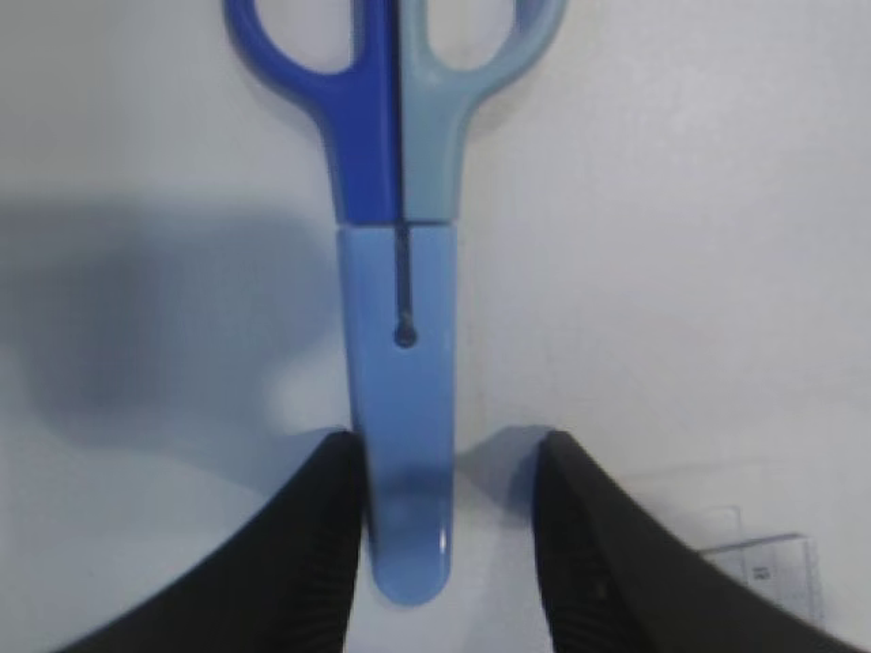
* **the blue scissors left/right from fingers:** left by 1cm
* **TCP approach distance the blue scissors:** 1cm
